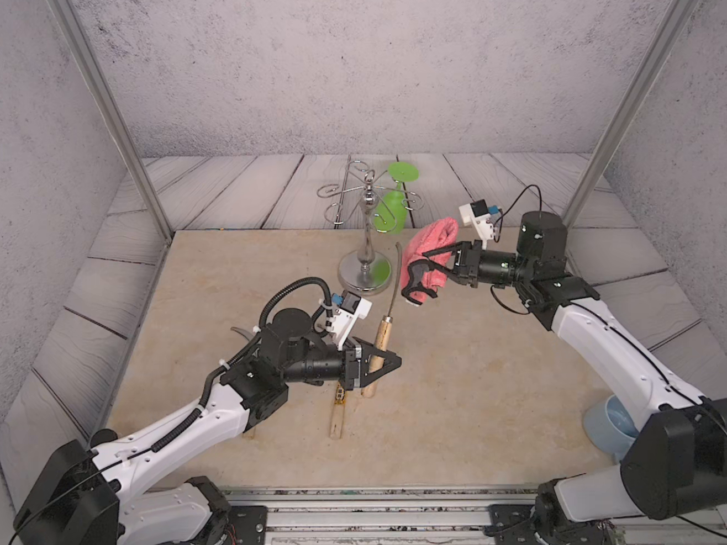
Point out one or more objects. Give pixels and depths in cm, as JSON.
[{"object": "green plastic goblet", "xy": [394, 204], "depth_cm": 100.7}, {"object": "chrome glass holder stand", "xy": [366, 269], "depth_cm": 111.4}, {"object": "aluminium mounting rail base", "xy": [303, 532], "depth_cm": 75.6}]
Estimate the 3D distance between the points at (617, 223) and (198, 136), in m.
1.06
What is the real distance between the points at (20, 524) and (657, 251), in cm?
116.1
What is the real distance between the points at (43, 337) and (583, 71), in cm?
122.1
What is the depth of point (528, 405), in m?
0.90
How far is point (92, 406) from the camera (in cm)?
91.5
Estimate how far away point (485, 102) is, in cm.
97.8
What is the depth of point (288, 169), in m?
1.11
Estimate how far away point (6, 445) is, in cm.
67.9
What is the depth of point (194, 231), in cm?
126.7
